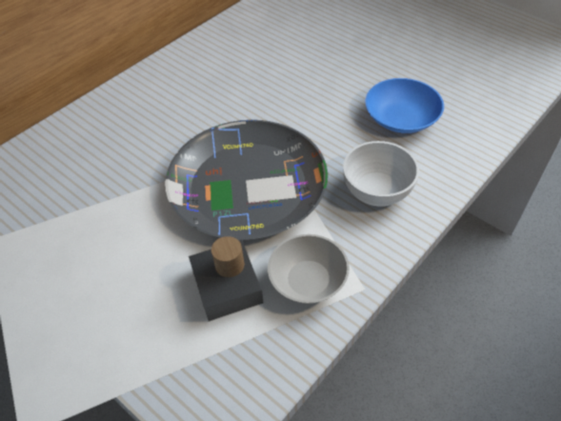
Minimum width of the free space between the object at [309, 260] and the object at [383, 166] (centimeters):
8.3 cm
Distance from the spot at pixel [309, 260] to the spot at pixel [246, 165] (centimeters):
19.9 cm
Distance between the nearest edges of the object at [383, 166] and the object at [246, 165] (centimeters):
2.3 cm
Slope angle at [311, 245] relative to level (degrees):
56°
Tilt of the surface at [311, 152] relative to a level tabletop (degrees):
39°
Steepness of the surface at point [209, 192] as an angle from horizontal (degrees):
0°
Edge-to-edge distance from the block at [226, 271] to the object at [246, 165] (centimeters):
0.5 cm
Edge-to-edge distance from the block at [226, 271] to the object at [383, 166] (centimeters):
16.9 cm
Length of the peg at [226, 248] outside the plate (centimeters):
3.7 cm
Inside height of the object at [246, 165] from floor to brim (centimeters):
2.1 cm
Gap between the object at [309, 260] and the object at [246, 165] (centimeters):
1.9 cm
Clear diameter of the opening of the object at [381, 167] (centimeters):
10.0 cm
